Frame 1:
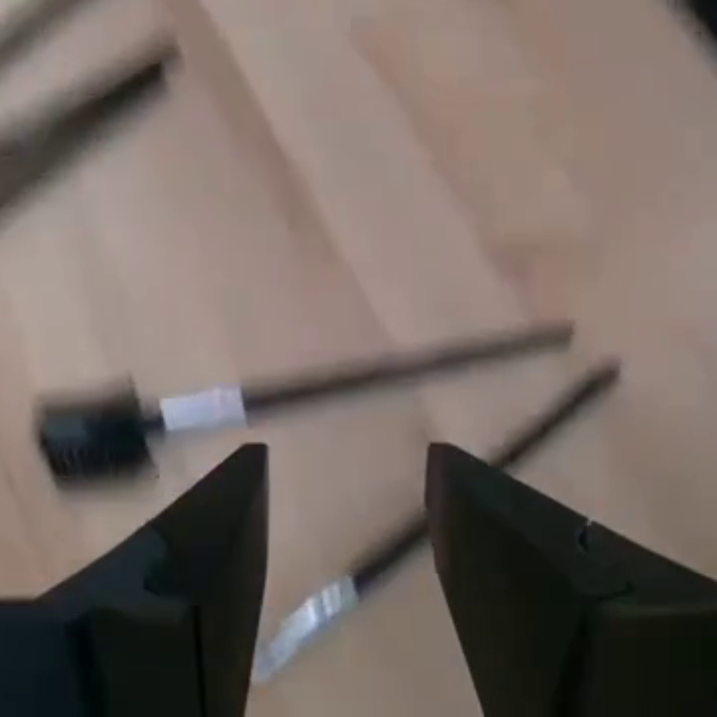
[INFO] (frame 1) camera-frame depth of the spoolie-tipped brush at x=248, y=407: 16.8 cm
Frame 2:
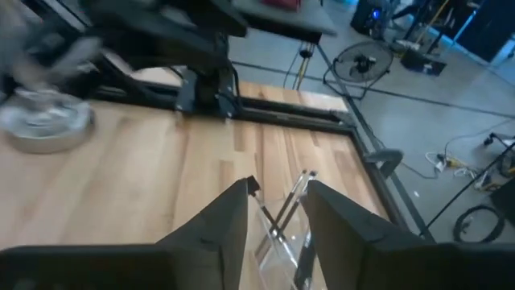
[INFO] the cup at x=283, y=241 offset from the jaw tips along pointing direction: 22.9 cm
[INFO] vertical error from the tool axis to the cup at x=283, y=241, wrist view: down: 22.2 cm
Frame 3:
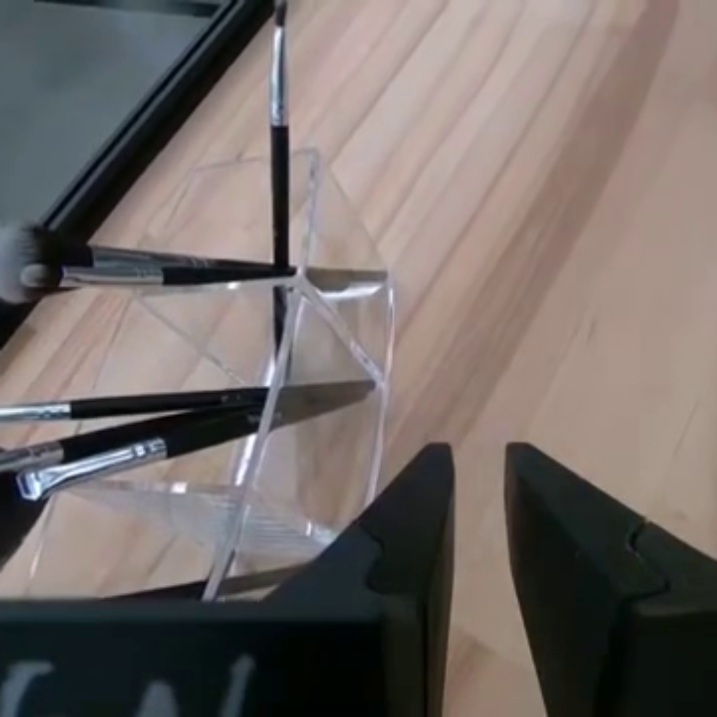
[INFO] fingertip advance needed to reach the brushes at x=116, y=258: 9.9 cm
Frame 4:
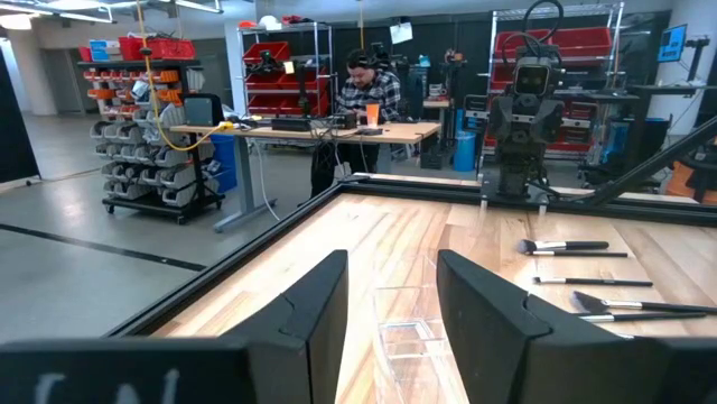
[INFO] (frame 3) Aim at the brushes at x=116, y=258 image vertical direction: up
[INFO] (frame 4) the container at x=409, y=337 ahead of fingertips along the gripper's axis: 20.4 cm
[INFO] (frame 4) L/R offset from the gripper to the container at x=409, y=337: right: 3.8 cm
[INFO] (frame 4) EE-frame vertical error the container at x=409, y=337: down: 19.5 cm
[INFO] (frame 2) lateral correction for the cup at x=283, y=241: right
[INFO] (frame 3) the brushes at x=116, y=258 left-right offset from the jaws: left: 10.4 cm
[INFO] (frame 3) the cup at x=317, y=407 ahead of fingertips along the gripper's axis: 12.1 cm
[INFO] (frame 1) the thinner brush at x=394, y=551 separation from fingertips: 6.1 cm
